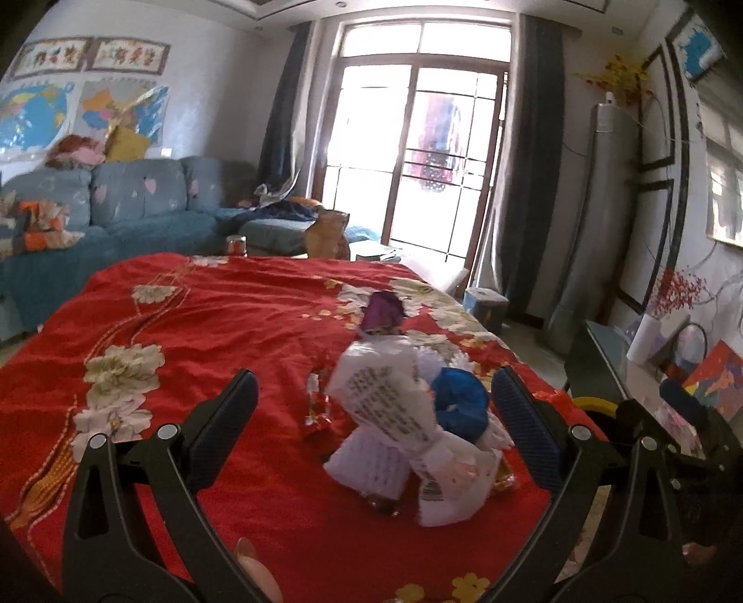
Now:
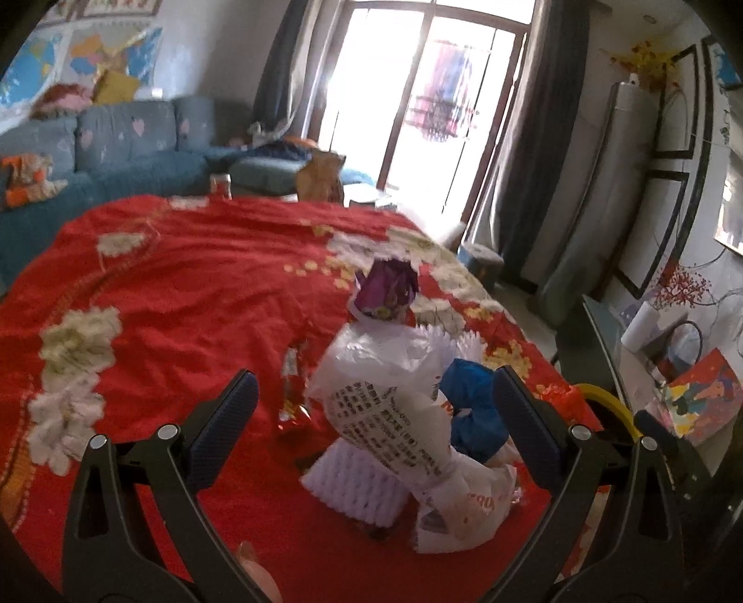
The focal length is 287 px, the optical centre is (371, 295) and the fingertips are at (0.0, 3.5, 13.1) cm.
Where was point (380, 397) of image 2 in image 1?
[378, 376]
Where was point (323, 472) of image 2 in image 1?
[341, 458]
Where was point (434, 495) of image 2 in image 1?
[427, 460]
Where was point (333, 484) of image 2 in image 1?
[348, 464]
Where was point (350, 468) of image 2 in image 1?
[362, 449]
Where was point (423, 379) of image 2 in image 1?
[404, 360]
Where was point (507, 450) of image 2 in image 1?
[492, 437]
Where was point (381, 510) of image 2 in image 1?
[388, 483]
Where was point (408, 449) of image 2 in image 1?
[400, 416]
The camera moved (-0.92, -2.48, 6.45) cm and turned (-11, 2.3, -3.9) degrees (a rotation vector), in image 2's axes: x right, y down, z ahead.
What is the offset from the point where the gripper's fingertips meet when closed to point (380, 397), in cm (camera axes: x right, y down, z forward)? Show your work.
Match in image 1: (378, 376)
Lens distortion: small
Corrected for the turn = (378, 376) rotated by (11, -2.3, 3.9) degrees = (363, 319)
Disparity in y = 319 - 397 = -78 px
Pixels from centre = 319 - 295 = 24 px
Depth = (focal length · move down - pixels from centre · move ahead) / disparity = (287 · (-2.48) - 24 · 6.45) / (-78) = (-711.76 - 154.8) / (-78) = -866.56 / (-78) = 11.1 cm
Right of the camera ≈ 0.4 cm
Down from the camera ≈ 4.1 cm
Offset = (right, down, depth) - fingertips = (0.4, 4.1, 11.1) - (0.0, 3.5, 13.1) = (0.4, 0.6, -2.0) cm
If I closed now, would that point be between the fingertips? yes
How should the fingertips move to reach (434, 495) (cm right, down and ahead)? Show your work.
Match in image 1: (427, 460)
Lens distortion: too large to triangulate
Estimated depth ≈ 11.6 cm
Right of the camera ≈ 3.2 cm
Down from the camera ≈ 10.1 cm
Offset = (right, down, depth) - fingertips = (3.2, 10.1, 11.6) - (0.0, 3.5, 13.1) = (3.2, 6.6, -1.5) cm
If I closed now, would that point be between the fingertips? no
